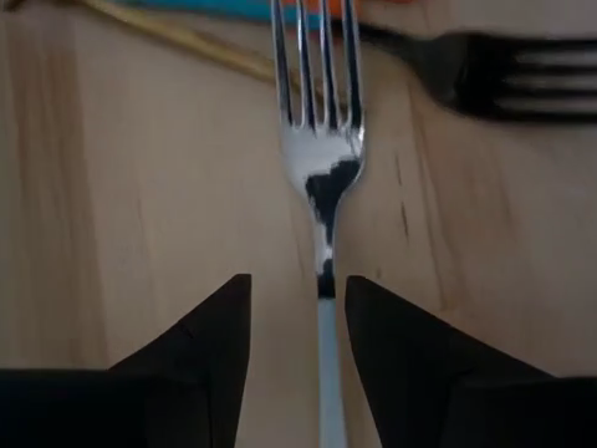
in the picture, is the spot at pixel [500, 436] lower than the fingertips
Yes.
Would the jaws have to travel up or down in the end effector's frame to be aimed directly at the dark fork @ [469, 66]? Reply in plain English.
In the gripper's frame, the vertical direction toward the dark fork @ [469, 66] is up.
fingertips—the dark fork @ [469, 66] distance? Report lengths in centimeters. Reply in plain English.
approx 8.1 centimetres
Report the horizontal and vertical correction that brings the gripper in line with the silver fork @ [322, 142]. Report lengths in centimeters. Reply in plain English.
The move is 0.6 centimetres right and 3.8 centimetres up.
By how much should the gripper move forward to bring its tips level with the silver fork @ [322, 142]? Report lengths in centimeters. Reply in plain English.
2.9 centimetres more.
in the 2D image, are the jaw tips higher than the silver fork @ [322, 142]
No.
